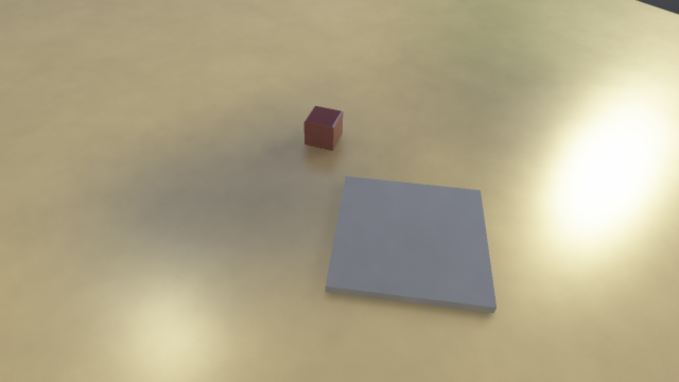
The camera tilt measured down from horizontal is 43°.
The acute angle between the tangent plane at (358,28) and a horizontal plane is 0°.
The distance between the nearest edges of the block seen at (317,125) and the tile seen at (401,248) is 4.0 centimeters.
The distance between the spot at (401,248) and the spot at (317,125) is 13.4 centimeters.
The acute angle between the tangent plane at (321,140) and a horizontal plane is 90°.
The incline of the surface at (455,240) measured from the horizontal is 0°.
